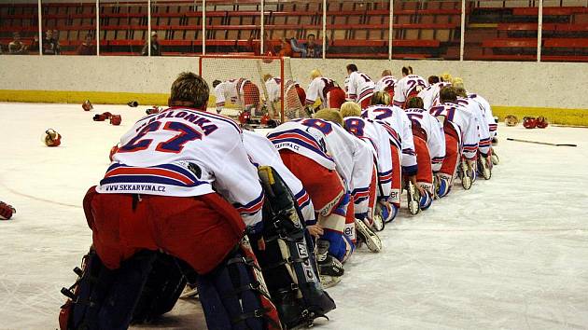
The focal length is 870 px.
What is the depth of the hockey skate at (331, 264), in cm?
400.8
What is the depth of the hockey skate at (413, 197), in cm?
598.4
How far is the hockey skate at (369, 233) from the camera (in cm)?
466.8
